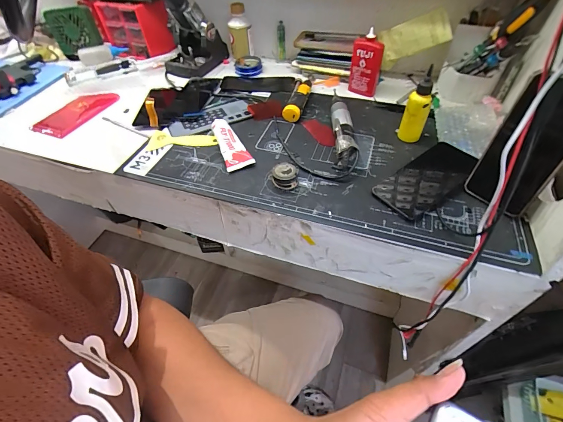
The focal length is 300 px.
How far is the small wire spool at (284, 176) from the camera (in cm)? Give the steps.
Edges: (284, 162), (284, 190)
Real size across the view: about 4.1 cm
Size in the image = 190 - 162 = 28 px
Depth = focal length * real size / size in the image = 300 * 4.1 / 28 = 43.9 cm
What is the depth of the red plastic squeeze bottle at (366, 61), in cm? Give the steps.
Edges: (372, 26), (360, 95)
Real size across the view: about 13.7 cm
Size in the image = sqrt((372 - 360)^2 + (95 - 26)^2) = 70 px
Depth = focal length * real size / size in the image = 300 * 13.7 / 70 = 58.7 cm
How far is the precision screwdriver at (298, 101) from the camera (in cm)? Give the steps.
Edges: (309, 78), (287, 121)
Real size across the view: about 9.3 cm
Size in the image = sqrt((309 - 287)^2 + (121 - 78)^2) = 48 px
Depth = focal length * real size / size in the image = 300 * 9.3 / 48 = 58.1 cm
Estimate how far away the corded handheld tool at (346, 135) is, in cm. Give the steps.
Edges: (335, 89), (342, 171)
Real size across the view: about 13.8 cm
Size in the image = sqrt((342 - 335)^2 + (171 - 89)^2) = 82 px
Depth = focal length * real size / size in the image = 300 * 13.8 / 82 = 50.5 cm
